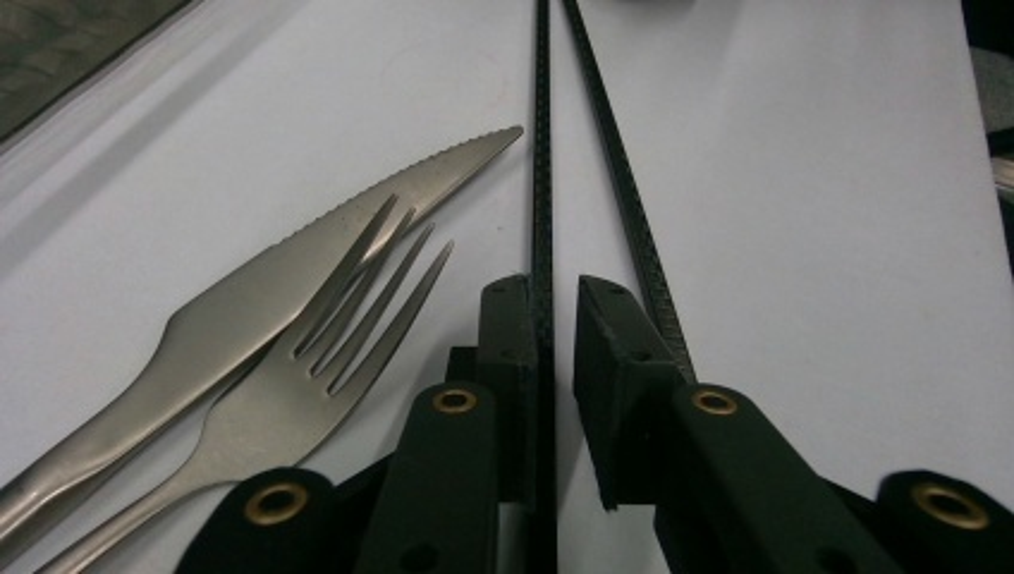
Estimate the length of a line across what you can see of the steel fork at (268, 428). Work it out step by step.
Actual span ≈ 2.1 cm
Opposite edges: (229, 391), (301, 458)
Apparent span = √((301 - 229)² + (458 - 391)²) = 98 px
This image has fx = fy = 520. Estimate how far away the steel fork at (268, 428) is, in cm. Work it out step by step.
Depth = focal length × actual span / apparent span = 520 × 2.1 / 98 = 11.1 cm
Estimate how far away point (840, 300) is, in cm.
13.1
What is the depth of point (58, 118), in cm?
14.6
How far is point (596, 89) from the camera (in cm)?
16.3
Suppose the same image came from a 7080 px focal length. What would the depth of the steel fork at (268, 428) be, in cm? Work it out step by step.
Depth = focal length × actual span / apparent span = 7080 × 2.1 / 98 = 151.7 cm
